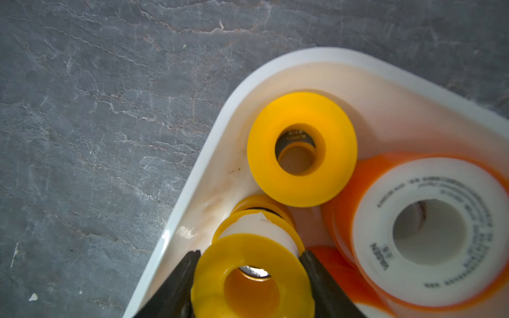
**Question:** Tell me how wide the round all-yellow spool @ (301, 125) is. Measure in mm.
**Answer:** Approx. 57 millimetres

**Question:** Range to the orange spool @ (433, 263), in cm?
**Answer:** Approx. 8.5 centimetres

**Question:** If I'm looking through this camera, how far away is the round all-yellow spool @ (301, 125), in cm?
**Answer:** Approx. 9.8 centimetres

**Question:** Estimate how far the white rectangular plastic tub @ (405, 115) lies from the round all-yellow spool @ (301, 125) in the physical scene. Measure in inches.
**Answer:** Approx. 1.8 inches

